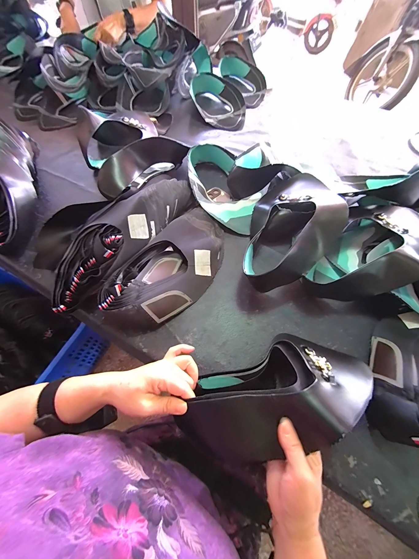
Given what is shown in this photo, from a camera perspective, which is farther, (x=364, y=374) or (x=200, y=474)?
(x=200, y=474)

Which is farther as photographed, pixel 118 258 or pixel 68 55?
pixel 68 55

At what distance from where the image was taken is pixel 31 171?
1.767 ft

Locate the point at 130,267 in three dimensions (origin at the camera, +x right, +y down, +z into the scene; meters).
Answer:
(-0.133, -0.021, 0.386)

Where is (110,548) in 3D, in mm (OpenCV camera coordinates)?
(-73, 199, 170)

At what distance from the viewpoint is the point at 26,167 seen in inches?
21.14

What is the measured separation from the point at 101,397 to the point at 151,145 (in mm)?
485

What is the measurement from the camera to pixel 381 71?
1.878 m

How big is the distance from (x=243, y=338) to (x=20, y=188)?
1.789 ft

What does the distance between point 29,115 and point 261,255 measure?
908 mm

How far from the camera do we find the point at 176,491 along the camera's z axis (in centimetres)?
24.6

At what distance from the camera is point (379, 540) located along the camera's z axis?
747 mm

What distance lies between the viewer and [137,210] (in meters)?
0.392

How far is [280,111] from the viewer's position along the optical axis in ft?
2.504

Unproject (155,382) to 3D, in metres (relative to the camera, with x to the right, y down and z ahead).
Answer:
(-0.064, 0.121, 0.270)

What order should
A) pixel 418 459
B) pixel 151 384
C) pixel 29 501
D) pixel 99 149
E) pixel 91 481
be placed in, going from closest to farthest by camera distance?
1. pixel 29 501
2. pixel 91 481
3. pixel 151 384
4. pixel 418 459
5. pixel 99 149

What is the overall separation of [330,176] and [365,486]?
57.6cm

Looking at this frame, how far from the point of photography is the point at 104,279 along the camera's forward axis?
37.2 centimetres

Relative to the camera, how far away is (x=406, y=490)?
0.289 m

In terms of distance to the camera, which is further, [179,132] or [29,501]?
[179,132]

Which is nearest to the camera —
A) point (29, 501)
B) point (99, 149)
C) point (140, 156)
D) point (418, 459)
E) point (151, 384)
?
point (29, 501)

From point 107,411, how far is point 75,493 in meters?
0.137

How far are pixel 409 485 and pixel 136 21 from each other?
5.115 ft
